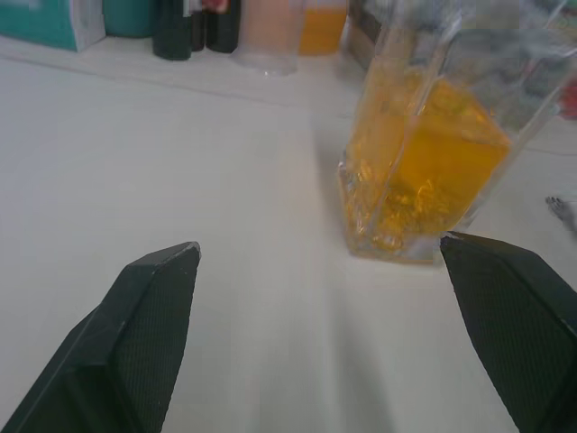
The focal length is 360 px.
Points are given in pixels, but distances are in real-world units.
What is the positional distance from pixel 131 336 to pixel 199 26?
379 mm

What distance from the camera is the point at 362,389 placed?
0.136 meters

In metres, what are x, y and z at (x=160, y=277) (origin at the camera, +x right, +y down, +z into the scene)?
(-0.027, 0.013, 0.074)

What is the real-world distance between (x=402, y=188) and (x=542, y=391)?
4.60 inches

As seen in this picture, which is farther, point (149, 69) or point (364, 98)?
point (149, 69)

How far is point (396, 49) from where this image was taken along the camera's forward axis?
0.578 feet

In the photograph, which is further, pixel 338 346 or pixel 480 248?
pixel 338 346

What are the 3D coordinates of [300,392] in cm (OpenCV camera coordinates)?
(0.4, 6.5, 13.0)

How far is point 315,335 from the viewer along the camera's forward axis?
151 millimetres

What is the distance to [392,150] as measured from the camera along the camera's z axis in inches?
6.54

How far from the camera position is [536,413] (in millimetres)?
64

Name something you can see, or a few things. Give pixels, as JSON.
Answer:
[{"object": "square bottle", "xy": [425, 171]}]

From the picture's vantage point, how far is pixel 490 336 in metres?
0.076

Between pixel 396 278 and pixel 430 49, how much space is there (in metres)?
0.109

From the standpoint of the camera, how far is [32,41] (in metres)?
0.314

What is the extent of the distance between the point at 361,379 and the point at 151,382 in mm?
96

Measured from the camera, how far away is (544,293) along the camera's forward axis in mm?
64

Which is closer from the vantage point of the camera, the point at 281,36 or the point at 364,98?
the point at 364,98
